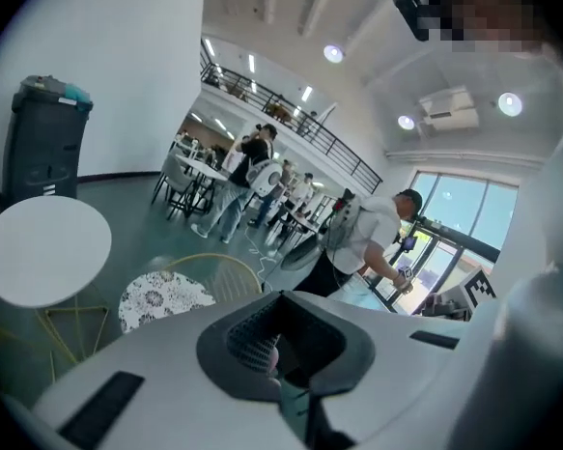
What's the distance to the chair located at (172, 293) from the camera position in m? Around 0.53 m
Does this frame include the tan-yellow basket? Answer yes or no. No
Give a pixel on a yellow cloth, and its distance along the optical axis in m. Not in this picture
